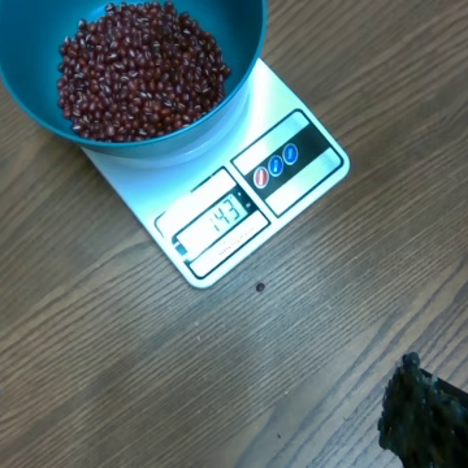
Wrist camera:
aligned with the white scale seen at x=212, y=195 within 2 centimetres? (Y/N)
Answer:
N
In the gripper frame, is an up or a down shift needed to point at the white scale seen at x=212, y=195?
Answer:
In the end effector's frame, pointing straight at the white scale seen at x=212, y=195 requires the gripper to move down.
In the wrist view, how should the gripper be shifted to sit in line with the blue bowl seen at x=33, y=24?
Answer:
Needs 10.7 centimetres left and 7.6 centimetres up to point at the blue bowl.
